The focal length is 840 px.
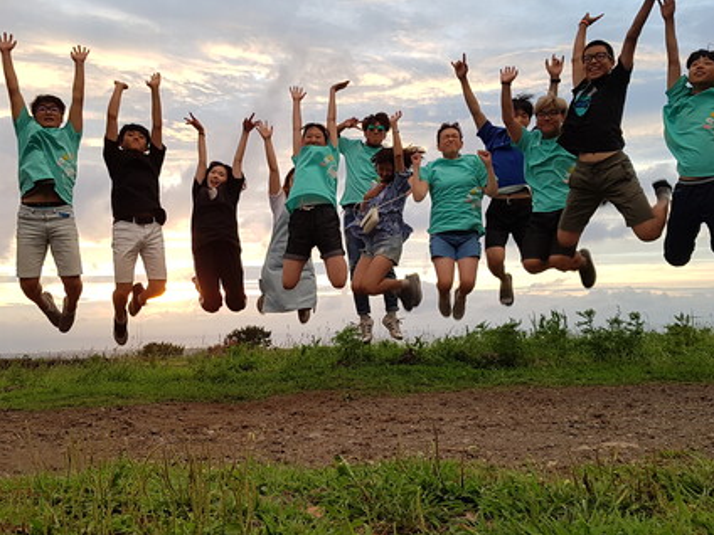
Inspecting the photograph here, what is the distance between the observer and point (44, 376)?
13833mm

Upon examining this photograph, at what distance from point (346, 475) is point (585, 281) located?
6.06m

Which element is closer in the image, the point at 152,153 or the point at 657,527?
the point at 657,527

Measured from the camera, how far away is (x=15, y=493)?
5401mm

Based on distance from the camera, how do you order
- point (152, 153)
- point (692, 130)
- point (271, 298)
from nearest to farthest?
point (692, 130) < point (152, 153) < point (271, 298)

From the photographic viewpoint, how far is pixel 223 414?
398 inches

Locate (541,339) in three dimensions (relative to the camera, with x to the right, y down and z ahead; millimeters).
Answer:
(2941, 1143, 13473)

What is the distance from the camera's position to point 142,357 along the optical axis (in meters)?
16.3

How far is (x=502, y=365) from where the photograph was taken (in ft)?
41.5

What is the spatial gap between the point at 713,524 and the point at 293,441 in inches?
171

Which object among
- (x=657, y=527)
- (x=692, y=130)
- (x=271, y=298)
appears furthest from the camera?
(x=271, y=298)

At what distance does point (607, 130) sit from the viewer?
8.52m

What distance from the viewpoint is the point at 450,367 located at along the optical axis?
12393 mm

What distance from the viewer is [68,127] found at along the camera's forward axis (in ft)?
29.9

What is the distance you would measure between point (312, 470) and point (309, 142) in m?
5.65

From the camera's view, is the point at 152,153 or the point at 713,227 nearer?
the point at 713,227

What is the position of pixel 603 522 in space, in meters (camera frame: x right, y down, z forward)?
(1.32, 1.37, 4.51)

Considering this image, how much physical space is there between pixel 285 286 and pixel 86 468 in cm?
571

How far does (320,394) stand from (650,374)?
4520mm

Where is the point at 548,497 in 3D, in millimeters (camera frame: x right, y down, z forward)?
(1124, 1353, 4959)

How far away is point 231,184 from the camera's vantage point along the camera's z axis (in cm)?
1122

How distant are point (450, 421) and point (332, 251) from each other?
9.43 feet

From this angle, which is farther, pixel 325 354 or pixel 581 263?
pixel 325 354
